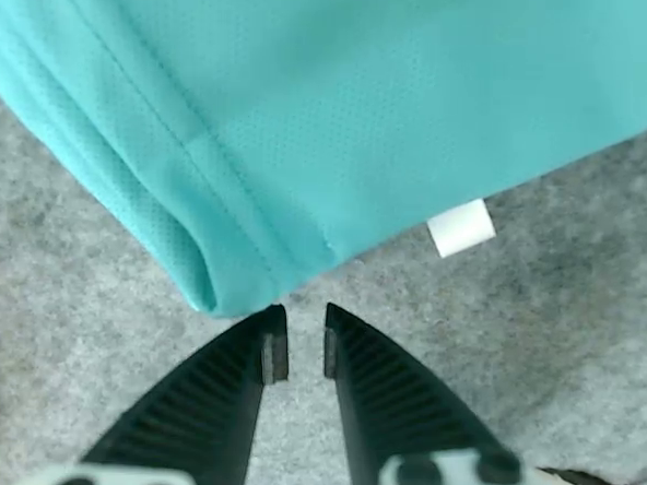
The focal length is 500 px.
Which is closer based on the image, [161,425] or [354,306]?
[161,425]

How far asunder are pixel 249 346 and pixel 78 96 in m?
0.063

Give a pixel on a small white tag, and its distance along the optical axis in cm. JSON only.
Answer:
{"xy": [460, 229], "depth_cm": 12.7}

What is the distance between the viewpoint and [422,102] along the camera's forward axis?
0.361 ft

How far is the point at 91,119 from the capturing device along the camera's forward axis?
102mm

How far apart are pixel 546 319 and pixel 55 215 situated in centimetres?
13.9

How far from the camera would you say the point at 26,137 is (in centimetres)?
10.0

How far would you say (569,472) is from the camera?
19.6 centimetres

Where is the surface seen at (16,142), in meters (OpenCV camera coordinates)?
(-0.063, -0.021, 0.101)

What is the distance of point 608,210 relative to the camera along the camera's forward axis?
12.9cm

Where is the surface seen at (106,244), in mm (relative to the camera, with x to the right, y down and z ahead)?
(-52, 0, 117)

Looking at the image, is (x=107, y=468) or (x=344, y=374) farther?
(x=344, y=374)

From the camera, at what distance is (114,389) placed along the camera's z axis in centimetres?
14.3

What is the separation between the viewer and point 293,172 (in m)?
0.114

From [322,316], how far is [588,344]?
8.8 cm

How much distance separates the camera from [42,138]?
0.100m

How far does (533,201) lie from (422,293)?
1.51 inches

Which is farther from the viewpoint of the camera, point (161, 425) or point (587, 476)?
point (587, 476)
